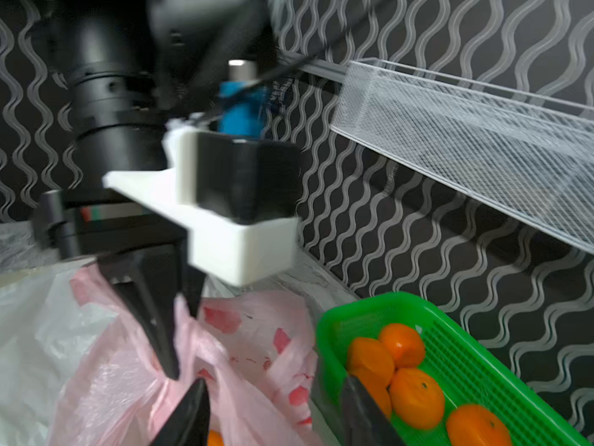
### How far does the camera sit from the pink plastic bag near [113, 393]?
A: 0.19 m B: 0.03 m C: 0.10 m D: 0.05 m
A: 0.19 m

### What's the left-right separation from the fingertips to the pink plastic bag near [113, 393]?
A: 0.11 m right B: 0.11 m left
B: 0.11 m left

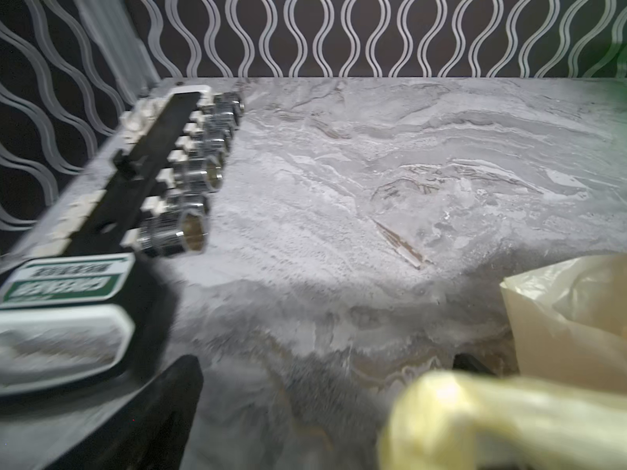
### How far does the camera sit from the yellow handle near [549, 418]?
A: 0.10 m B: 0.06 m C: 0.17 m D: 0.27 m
B: 0.06 m

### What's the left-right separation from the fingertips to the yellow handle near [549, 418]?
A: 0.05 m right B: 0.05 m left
A: 0.05 m right

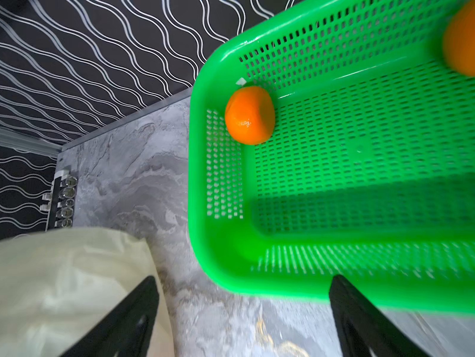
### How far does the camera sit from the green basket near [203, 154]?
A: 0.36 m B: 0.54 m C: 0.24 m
C: 0.24 m

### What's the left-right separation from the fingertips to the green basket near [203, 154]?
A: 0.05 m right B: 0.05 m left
B: 0.05 m left

